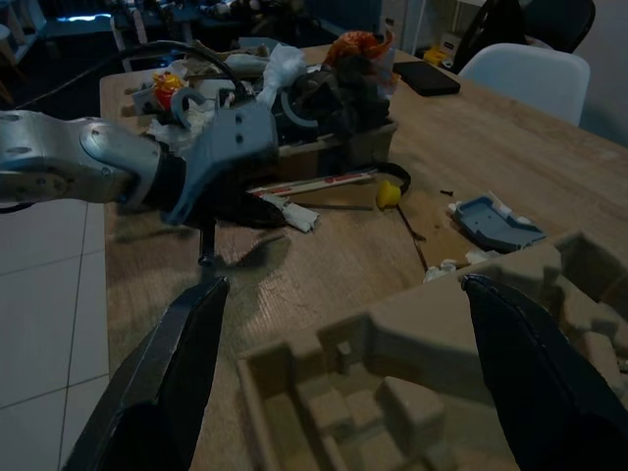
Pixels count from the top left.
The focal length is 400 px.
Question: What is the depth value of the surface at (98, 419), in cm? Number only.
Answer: 6.1

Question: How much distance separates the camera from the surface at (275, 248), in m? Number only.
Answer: 0.382

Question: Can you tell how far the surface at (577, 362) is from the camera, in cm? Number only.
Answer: 7.1

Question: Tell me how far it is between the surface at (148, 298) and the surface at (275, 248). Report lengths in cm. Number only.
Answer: 12.0

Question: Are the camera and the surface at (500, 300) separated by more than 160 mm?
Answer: no

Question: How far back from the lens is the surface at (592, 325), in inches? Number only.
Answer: 10.2

